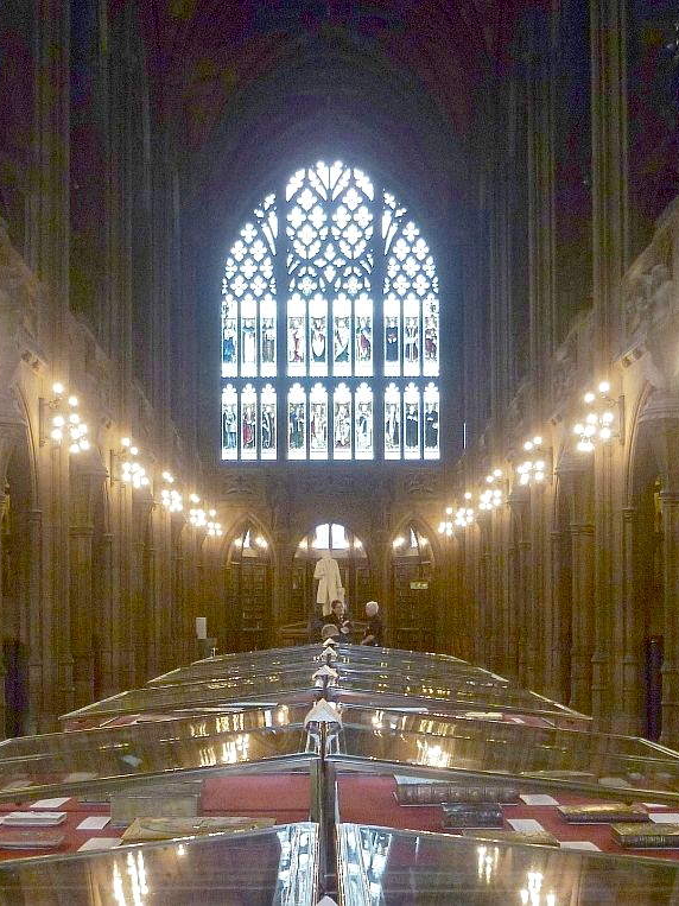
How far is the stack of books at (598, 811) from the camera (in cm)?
519.9
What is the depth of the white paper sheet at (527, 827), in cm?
497.1
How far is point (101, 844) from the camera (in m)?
4.723
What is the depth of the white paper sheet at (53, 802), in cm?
526.6
